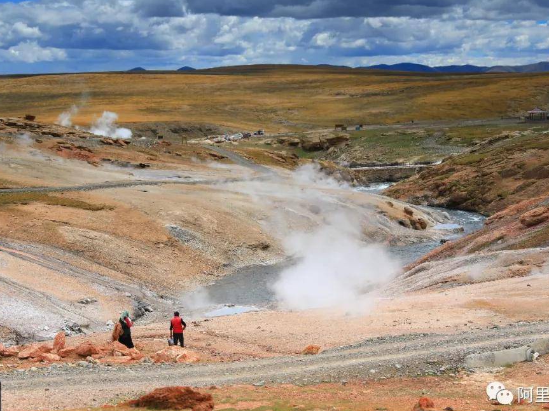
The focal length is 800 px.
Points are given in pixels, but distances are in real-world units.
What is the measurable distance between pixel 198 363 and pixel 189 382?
2.88 metres

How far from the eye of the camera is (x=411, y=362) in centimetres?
2509

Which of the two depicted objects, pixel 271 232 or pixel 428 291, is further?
pixel 271 232

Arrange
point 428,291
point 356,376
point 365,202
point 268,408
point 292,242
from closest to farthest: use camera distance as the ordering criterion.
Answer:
point 268,408 → point 356,376 → point 428,291 → point 292,242 → point 365,202

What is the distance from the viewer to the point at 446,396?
847 inches

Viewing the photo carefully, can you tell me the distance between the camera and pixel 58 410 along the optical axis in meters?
20.2

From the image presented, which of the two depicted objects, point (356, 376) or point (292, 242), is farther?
point (292, 242)

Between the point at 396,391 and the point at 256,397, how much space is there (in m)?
4.03

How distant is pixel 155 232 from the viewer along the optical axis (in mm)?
56985

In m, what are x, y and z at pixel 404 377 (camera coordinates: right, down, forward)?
(3.92, 5.18, 24.00)

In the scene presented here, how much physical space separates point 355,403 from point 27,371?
11.1 m

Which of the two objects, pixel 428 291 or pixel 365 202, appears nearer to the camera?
pixel 428 291

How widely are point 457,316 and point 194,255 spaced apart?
1056 inches

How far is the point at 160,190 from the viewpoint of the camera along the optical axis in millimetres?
68935

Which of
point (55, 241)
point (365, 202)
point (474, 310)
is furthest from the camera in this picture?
point (365, 202)

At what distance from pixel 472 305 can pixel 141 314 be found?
1792cm

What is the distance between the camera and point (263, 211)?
66.7 m

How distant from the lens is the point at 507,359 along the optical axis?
24.5m

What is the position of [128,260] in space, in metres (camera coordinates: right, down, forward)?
(-9.40, 3.53, 51.21)

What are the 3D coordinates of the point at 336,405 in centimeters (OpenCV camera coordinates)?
(161, 518, 2064)

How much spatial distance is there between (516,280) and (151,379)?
20783 millimetres

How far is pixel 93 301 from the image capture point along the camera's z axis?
41.1 meters

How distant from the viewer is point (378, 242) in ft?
215
